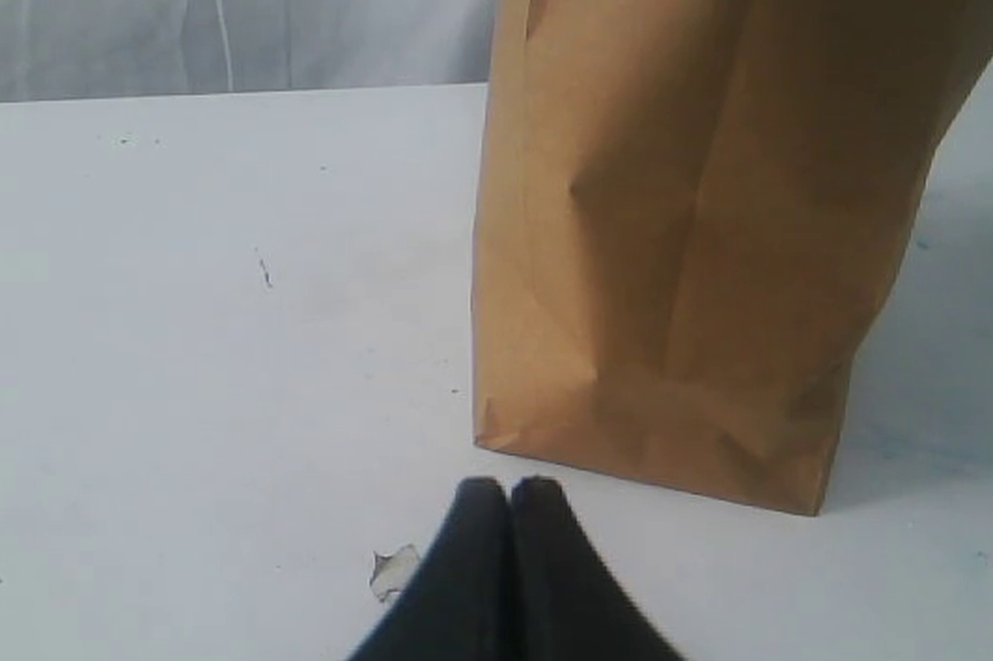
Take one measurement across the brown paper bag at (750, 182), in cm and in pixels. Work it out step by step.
Physical span ≈ 14.4 cm
Edge pixels: (484, 150), (917, 202)
Span in the image = sqrt((917 - 484)^2 + (202 - 150)^2) = 436 px
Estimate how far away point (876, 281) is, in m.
0.301
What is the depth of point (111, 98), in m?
0.730
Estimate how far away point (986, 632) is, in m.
0.319
